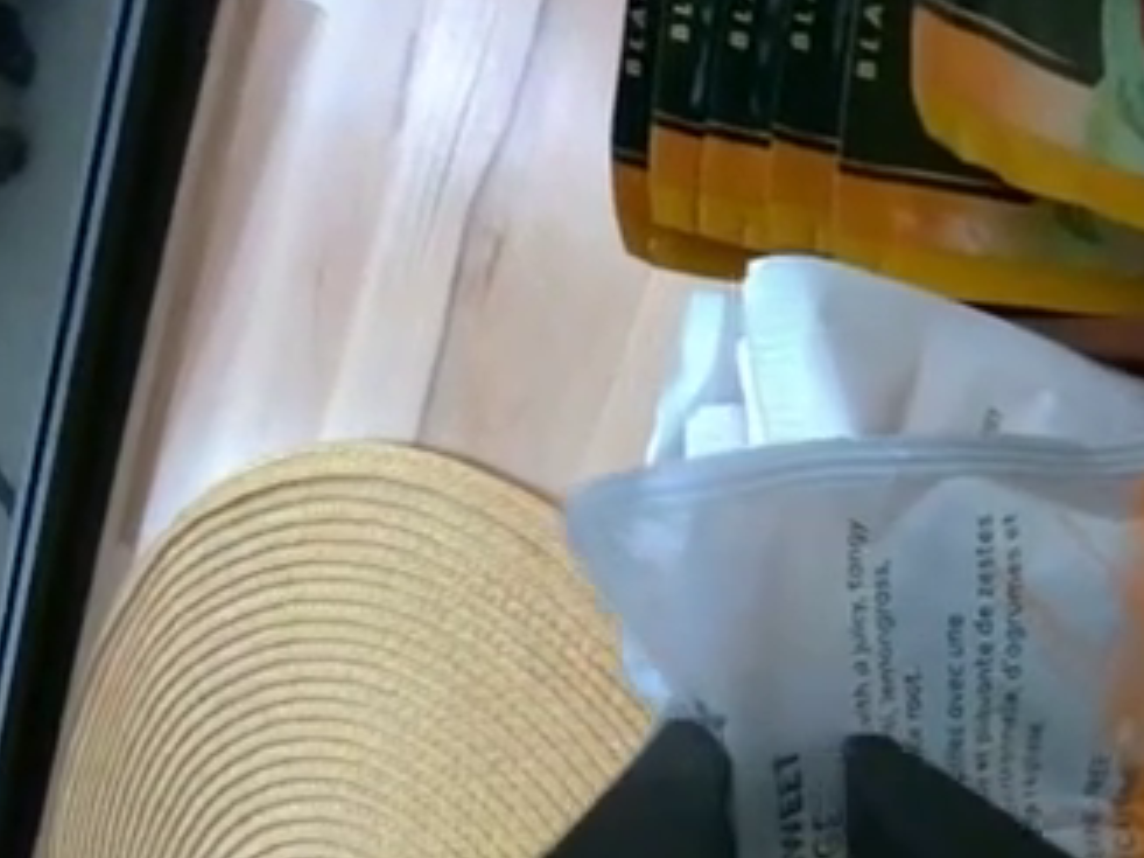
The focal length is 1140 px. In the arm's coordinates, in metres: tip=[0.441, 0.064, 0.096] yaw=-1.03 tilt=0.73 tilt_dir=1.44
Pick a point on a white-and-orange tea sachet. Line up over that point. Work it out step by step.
White-and-orange tea sachet: at (1065, 607)
Going straight down, the gripper lands at: (793, 778)
Error right in the picture ≈ 0.023 m
Error up in the picture ≈ 0.015 m
Picture right, in the arm's axes = (cos(yaw), sin(yaw)) = (cos(-1.03), sin(-1.03)) = (0.515, -0.857)
Picture up, in the arm's axes = (-sin(yaw), cos(yaw)) = (0.857, 0.515)
Move = error right · picture right + error up · picture up = 0.023 · (0.515, -0.857) + 0.015 · (0.857, 0.515) = (0.025, -0.012) m
Goal = tip + move = (0.441, 0.064) + (0.025, -0.012) = (0.466, 0.052) m
Distance to move = √(0.025² + (-0.012)²) = 0.028 m
Already lined up (within 0.02 m)? 0.028 ≥ 0.02, so no
